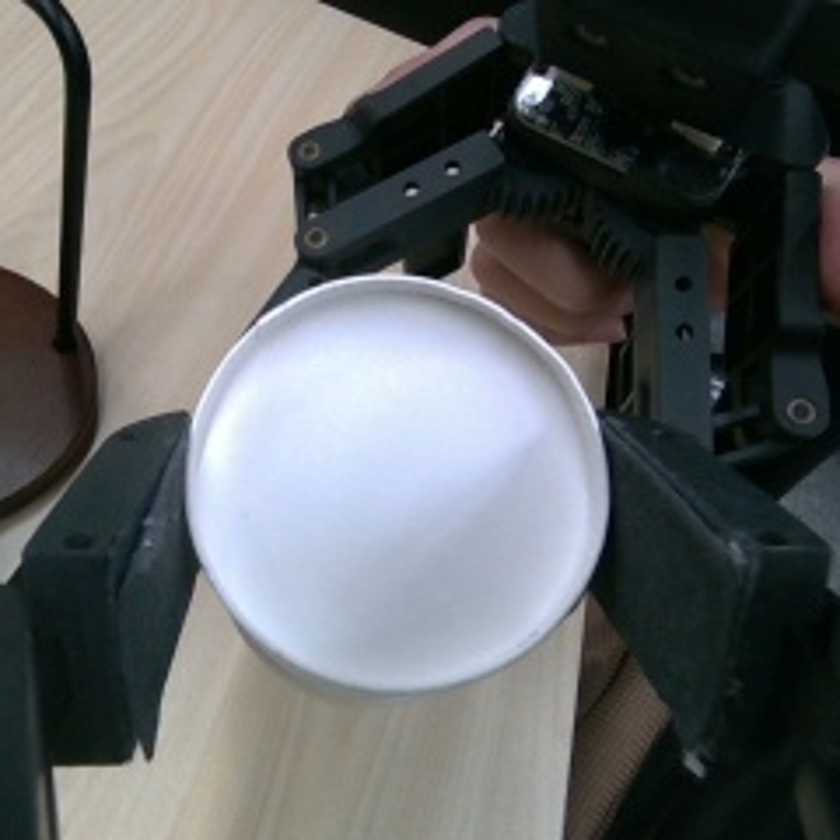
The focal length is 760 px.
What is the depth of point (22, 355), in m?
0.256
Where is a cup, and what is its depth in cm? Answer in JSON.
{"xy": [397, 474], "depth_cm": 8.9}
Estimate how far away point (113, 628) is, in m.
0.069
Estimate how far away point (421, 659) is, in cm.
8.4
